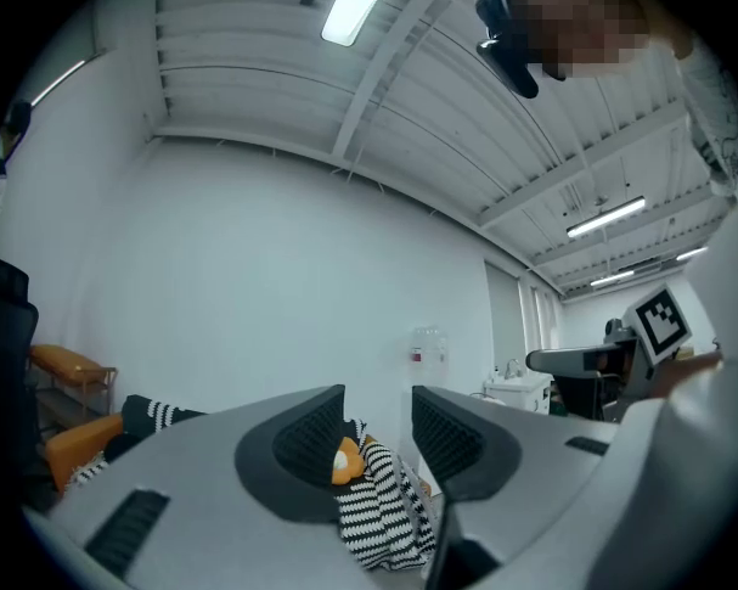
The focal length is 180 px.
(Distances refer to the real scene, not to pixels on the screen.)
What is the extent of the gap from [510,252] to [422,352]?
257.9cm

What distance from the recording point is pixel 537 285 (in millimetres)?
3232

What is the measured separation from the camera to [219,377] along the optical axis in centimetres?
89.1

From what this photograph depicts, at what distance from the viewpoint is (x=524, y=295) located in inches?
118.05

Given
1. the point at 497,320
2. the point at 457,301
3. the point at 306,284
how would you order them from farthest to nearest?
the point at 497,320 → the point at 457,301 → the point at 306,284

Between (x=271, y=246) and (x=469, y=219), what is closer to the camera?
(x=271, y=246)

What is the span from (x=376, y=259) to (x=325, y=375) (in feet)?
3.32

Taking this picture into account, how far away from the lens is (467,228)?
7.917 ft

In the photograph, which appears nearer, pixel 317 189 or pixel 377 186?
pixel 317 189

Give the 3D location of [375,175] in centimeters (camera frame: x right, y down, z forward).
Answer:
(4.4, -107.7, 149.3)

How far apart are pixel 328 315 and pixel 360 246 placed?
0.65 meters

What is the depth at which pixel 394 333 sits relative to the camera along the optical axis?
1.49m

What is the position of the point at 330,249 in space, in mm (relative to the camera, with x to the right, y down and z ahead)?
(-306, -353, 1407)

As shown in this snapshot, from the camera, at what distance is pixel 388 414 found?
1228 mm

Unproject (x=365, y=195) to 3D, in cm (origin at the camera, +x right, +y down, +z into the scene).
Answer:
(-4.3, -96.7, 165.8)

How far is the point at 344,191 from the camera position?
1.57m

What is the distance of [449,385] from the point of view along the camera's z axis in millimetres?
1519

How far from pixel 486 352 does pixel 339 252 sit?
6.622ft

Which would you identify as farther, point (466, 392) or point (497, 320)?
point (497, 320)

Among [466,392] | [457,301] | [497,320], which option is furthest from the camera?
[497,320]

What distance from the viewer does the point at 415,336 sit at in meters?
1.57

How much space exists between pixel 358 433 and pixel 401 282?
4.061ft

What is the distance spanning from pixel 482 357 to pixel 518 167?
2138 millimetres
